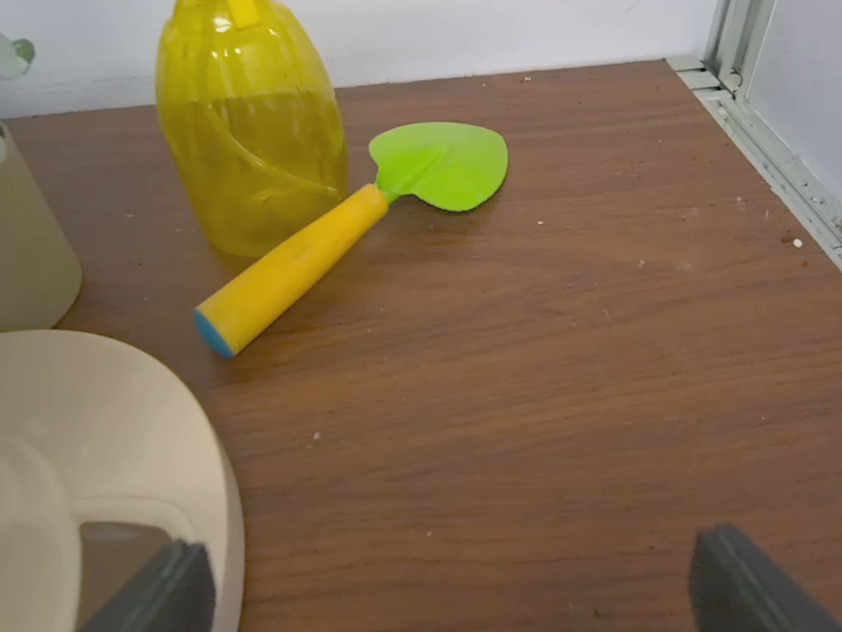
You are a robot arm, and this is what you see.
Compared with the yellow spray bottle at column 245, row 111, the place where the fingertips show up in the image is lower.
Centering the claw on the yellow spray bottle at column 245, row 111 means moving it 79 millimetres left and 14 millimetres up.
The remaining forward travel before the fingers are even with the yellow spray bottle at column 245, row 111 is 196 millimetres.
